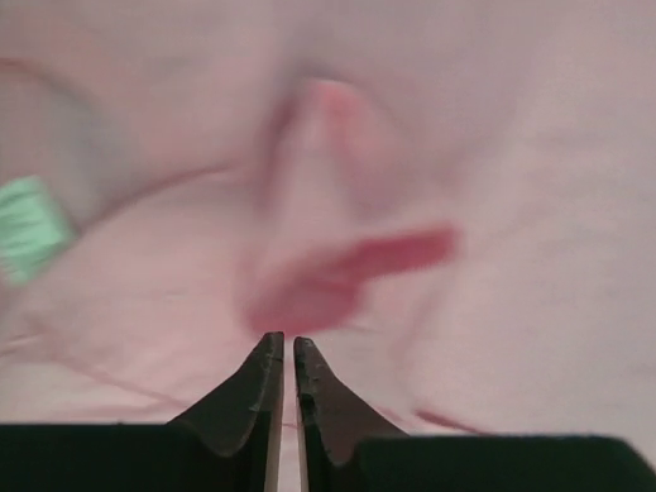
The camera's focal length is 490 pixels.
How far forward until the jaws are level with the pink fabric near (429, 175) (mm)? about 112 mm
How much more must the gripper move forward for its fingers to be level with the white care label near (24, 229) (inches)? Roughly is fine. about 3 in
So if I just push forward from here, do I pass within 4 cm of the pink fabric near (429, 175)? no
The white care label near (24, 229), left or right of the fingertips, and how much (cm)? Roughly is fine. 11 cm to the left
